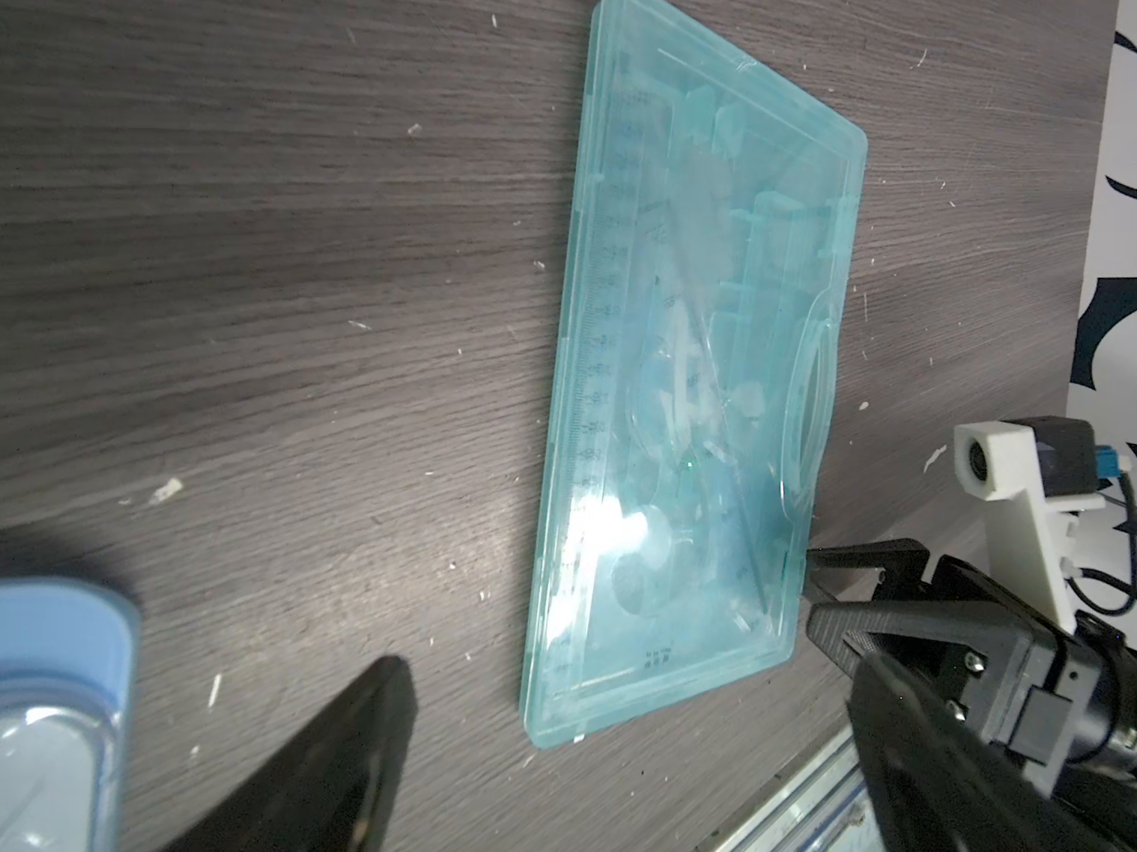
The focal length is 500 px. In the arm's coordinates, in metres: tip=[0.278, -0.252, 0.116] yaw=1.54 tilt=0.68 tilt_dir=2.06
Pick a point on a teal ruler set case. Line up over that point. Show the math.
Teal ruler set case: pixel (722, 166)
Spot straight below the gripper: (455, 523)
Error right in the picture ~ 0.119 m
Error up in the picture ~ 0.126 m
Picture right, in the arm's axes = (cos(yaw), sin(yaw)) = (cos(1.54), sin(1.54)) = (0.031, 1.000)
Picture up, in the arm's axes = (-sin(yaw), cos(yaw)) = (-1.000, 0.031)
Move = error right * picture right + error up * picture up = 0.119 * (0.031, 1.000) + 0.126 * (-1.000, 0.031) = (-0.122, 0.123) m
New position = tip + move = (0.278, -0.252) + (-0.122, 0.123) = (0.156, -0.129) m
Distance to move = sqrt((-0.122)**2 + 0.123**2) = 0.173 m
Lined up to begin with (within 0.02 m)? 0.173 >= 0.02, so no
